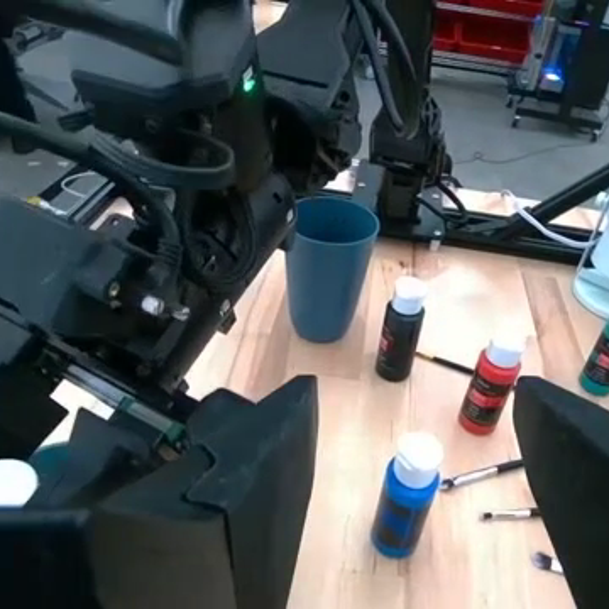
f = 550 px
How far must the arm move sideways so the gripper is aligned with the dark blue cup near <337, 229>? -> left by 43 mm
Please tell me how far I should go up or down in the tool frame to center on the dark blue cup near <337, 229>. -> down by 51 mm
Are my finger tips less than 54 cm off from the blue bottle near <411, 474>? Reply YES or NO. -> YES
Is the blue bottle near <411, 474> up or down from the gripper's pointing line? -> down
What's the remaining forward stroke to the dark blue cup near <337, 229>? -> 418 mm
